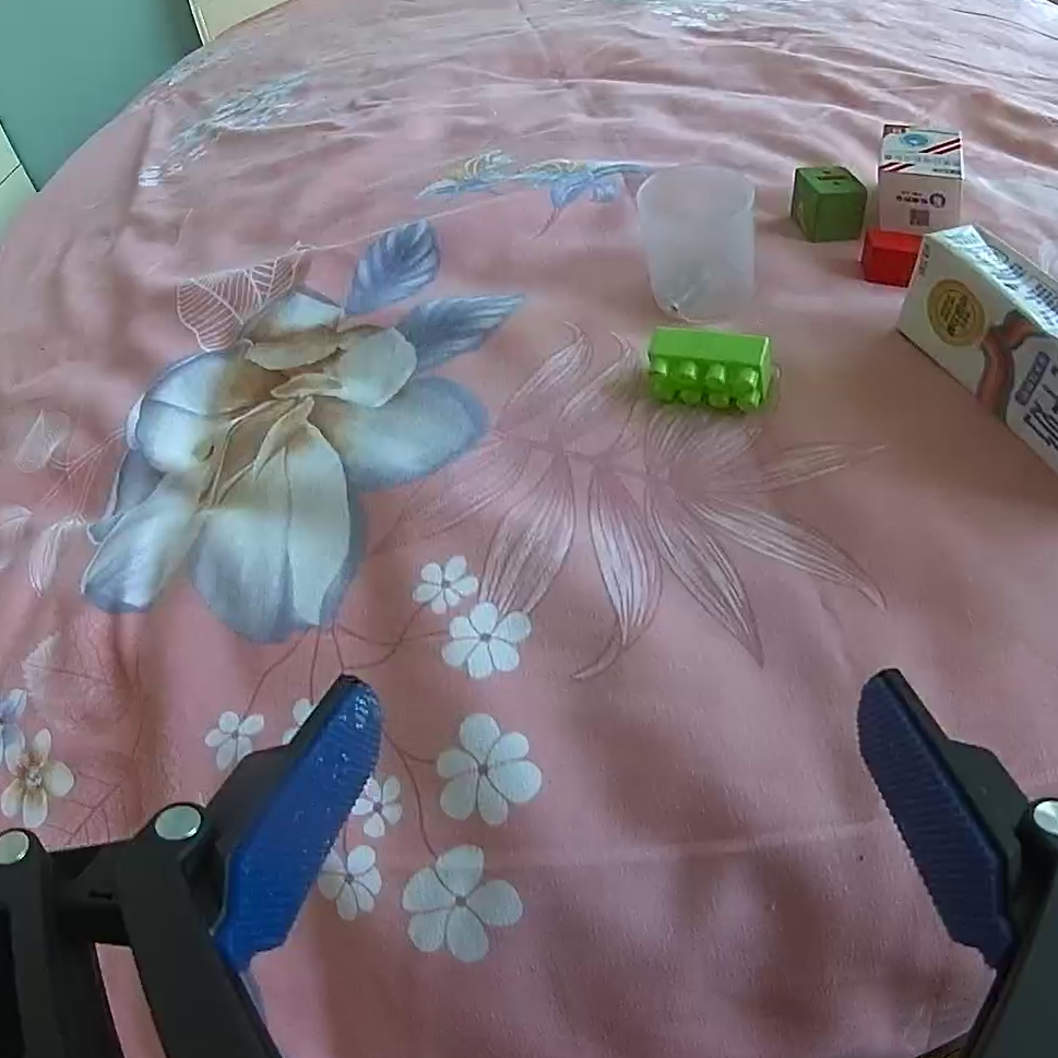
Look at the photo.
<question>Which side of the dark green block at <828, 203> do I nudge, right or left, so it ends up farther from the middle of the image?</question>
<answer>left</answer>
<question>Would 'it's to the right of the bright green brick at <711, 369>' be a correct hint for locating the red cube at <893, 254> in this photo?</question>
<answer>yes</answer>
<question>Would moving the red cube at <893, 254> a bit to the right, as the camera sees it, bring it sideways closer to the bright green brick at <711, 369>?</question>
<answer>no</answer>
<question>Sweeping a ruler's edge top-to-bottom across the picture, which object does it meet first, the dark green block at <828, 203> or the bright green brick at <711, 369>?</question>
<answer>the dark green block</answer>
